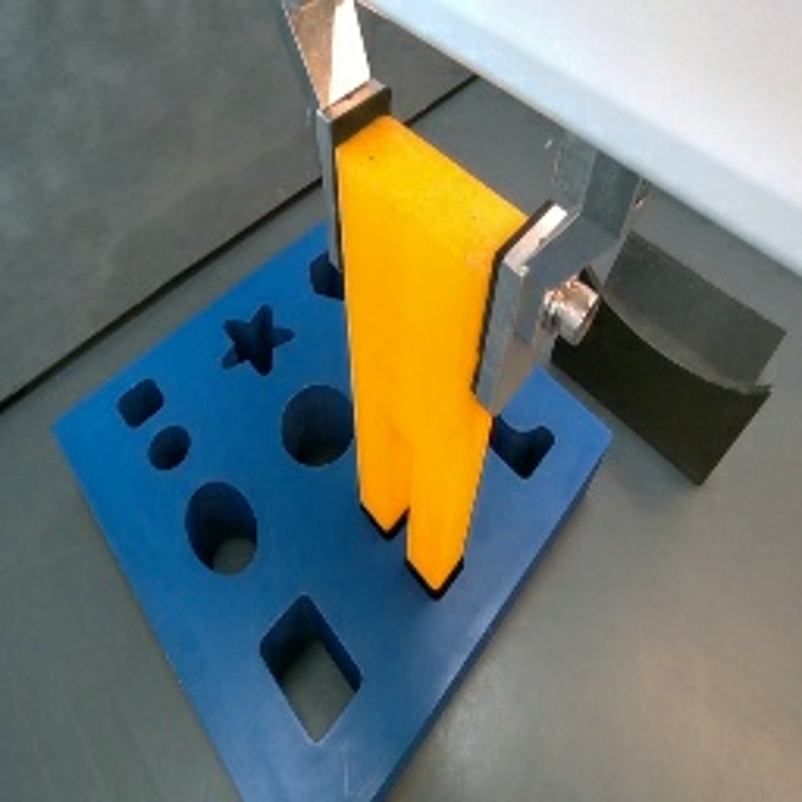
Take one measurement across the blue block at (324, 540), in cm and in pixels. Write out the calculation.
Real span ≈ 23.6 cm
Edge pixels: (97, 392), (480, 642)
Span in the image = √((480 - 97)² + (642 - 392)²) = 457 px
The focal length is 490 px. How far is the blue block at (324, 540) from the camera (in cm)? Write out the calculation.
Depth = focal length × real span / span in the image = 490 × 23.6 / 457 = 25.3 cm
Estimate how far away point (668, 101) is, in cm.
6.5
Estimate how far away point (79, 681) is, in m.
0.257
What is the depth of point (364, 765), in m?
0.198
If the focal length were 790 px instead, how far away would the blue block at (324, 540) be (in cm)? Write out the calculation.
Depth = focal length × real span / span in the image = 790 × 23.6 / 457 = 40.8 cm
